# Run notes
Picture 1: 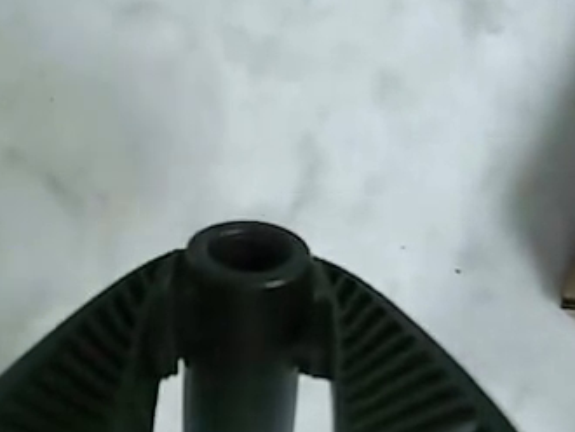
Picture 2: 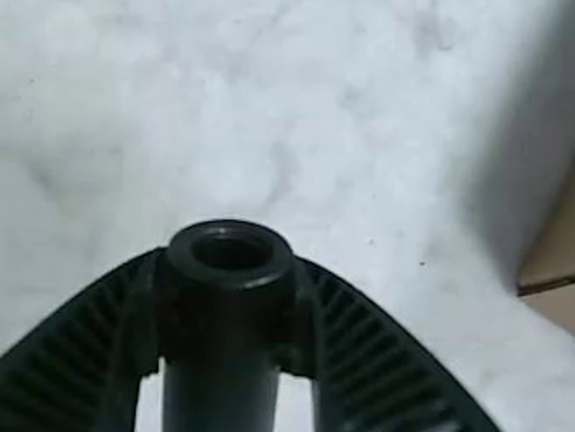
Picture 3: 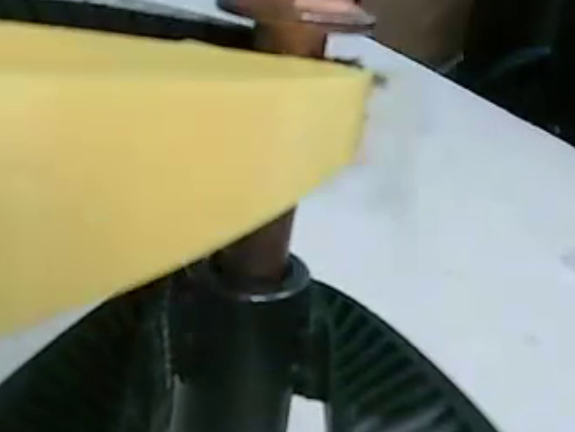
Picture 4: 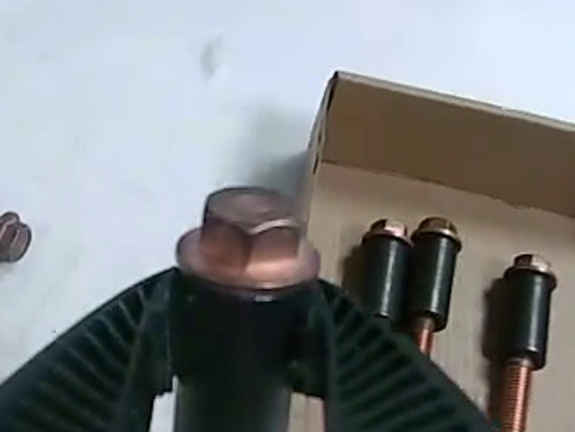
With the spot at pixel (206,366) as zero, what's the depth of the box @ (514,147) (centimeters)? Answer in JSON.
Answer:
{"answer_cm": 18.3}
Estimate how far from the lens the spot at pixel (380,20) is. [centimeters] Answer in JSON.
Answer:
{"answer_cm": 38.3}
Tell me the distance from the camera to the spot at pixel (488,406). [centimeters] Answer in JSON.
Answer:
{"answer_cm": 28.0}
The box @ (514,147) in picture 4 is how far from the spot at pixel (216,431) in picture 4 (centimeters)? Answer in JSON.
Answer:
{"answer_cm": 21.2}
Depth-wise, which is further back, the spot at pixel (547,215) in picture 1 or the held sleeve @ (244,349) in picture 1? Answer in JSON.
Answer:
{"answer": "spot at pixel (547,215) in picture 1"}
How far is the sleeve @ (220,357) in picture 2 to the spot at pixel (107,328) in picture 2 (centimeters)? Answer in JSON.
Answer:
{"answer_cm": 1.9}
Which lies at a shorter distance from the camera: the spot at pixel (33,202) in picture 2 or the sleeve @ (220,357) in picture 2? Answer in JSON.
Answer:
{"answer": "sleeve @ (220,357) in picture 2"}
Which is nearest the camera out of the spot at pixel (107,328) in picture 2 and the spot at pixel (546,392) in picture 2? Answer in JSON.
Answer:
{"answer": "spot at pixel (107,328) in picture 2"}
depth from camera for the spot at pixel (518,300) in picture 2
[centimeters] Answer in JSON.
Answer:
{"answer_cm": 19.8}
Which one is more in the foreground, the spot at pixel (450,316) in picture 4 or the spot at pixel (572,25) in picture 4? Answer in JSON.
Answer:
{"answer": "spot at pixel (450,316) in picture 4"}
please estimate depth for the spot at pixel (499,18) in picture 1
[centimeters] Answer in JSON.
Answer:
{"answer_cm": 19.1}
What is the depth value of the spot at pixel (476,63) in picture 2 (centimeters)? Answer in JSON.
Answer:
{"answer_cm": 21.2}
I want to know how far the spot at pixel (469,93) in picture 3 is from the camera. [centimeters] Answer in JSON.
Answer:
{"answer_cm": 46.5}
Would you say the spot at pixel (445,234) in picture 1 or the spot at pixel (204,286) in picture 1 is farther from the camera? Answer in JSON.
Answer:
{"answer": "spot at pixel (445,234) in picture 1"}
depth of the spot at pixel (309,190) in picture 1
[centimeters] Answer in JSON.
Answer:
{"answer_cm": 18.1}
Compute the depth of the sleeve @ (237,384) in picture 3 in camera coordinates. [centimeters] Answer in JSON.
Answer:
{"answer_cm": 12.0}
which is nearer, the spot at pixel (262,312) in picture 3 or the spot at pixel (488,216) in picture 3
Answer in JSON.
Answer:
{"answer": "spot at pixel (262,312) in picture 3"}
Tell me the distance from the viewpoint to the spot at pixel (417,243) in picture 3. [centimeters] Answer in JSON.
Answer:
{"answer_cm": 34.3}
